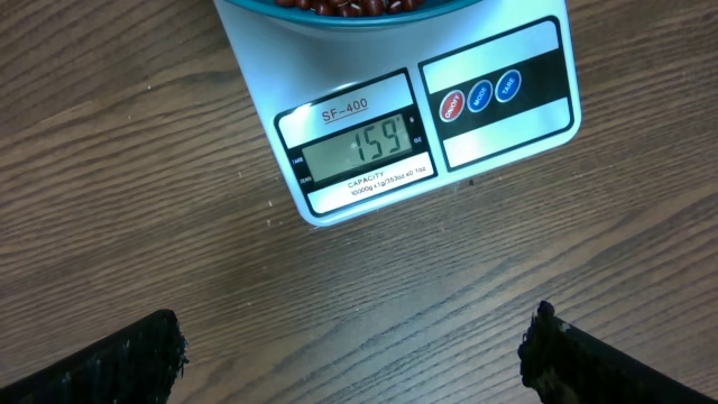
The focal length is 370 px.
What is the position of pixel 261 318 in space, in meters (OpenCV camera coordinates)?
(-0.059, 0.069, 0.217)

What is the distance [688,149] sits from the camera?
0.666ft

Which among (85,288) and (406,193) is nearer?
(406,193)

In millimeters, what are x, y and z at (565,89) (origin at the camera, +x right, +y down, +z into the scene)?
(101, -56, 178)

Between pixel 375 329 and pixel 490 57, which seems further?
pixel 375 329

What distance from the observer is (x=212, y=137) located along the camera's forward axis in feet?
0.645

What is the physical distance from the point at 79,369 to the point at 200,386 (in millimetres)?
189

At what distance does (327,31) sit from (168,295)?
17.1 cm

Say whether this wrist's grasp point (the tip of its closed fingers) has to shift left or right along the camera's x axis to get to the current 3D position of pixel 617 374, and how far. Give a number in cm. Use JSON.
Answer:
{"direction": "right", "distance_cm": 4.8}

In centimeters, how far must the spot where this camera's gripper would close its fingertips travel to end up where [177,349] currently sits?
4.8

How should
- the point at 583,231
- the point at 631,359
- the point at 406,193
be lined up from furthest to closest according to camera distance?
the point at 583,231 → the point at 406,193 → the point at 631,359

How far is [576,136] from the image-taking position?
201mm

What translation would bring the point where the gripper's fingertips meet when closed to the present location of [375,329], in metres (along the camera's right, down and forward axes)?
(0.010, 0.043, 0.124)

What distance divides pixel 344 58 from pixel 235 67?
62mm

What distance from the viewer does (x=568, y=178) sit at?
8.07 inches

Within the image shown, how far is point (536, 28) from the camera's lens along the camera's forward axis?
0.169m

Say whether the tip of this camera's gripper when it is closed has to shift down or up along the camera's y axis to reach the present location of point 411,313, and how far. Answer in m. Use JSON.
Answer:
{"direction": "down", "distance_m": 0.033}

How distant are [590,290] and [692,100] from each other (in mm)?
119

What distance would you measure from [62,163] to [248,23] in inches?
5.19

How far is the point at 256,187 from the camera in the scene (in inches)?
7.96

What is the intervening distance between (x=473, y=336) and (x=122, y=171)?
0.736 ft

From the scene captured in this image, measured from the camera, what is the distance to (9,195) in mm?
200

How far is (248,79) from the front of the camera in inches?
6.69

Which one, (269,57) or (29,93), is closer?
(269,57)

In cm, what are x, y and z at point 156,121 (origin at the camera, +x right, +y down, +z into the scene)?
(-11.0, -4.4, 19.4)

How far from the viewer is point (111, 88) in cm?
19.1

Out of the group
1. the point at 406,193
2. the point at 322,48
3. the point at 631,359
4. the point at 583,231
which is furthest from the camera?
the point at 583,231
